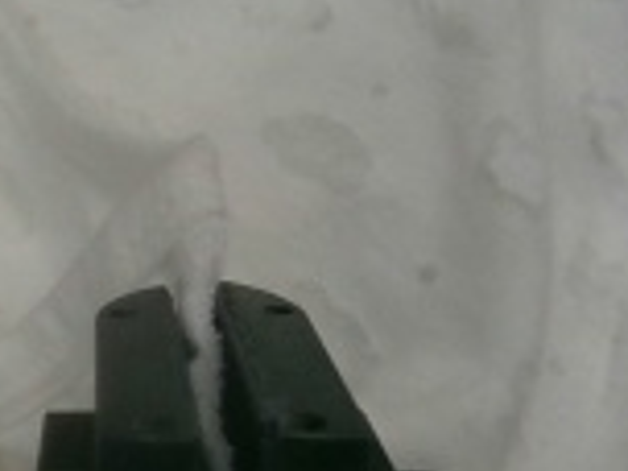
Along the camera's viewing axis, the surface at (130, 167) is 15cm out.
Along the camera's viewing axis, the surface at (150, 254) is 12cm out.
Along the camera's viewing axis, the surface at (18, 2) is 18cm out.
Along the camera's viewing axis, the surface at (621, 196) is 18cm out.
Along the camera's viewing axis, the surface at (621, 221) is 18cm out.
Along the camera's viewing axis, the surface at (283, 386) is 8cm out.
